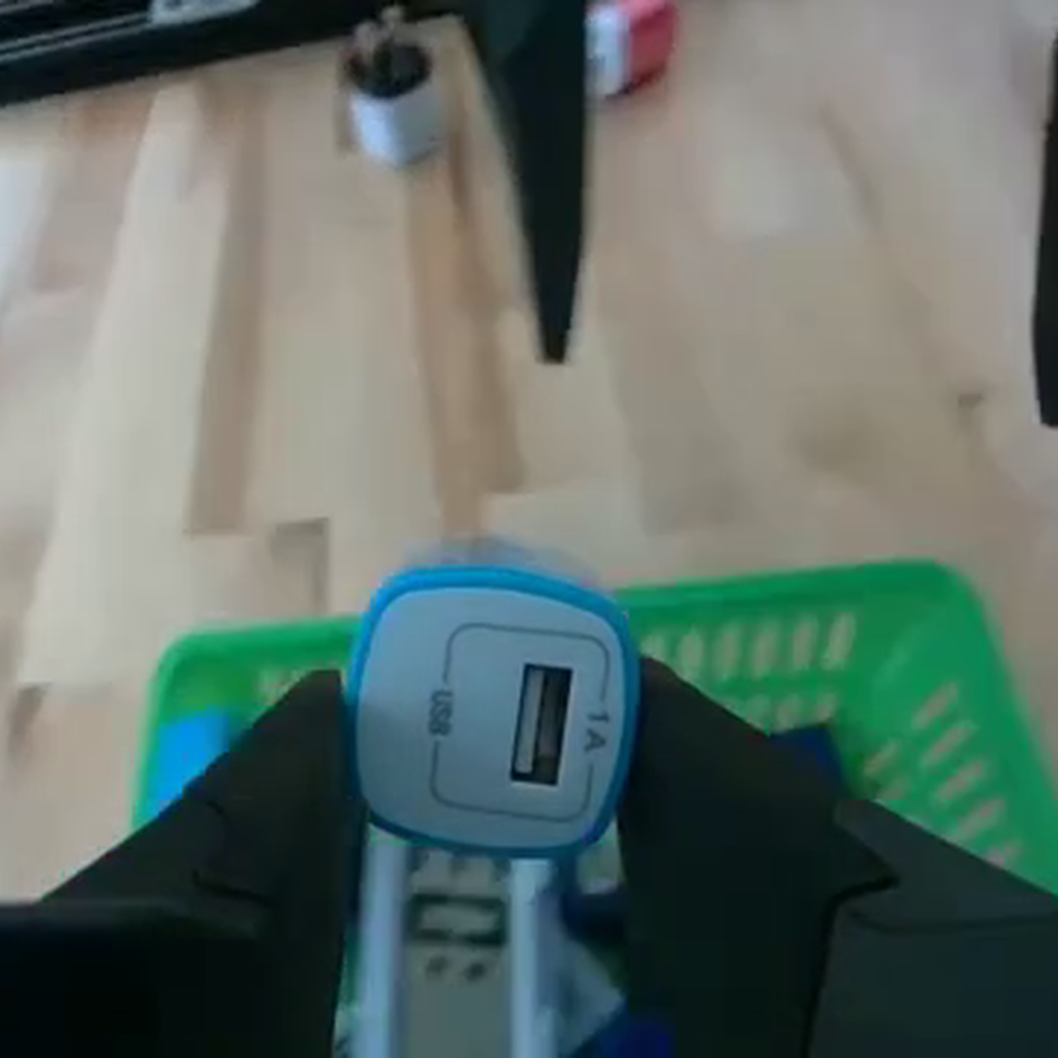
Check whether the white charger near (495, 674) measures more than 12 millimeters from side to side.
Options: Yes | No

Yes

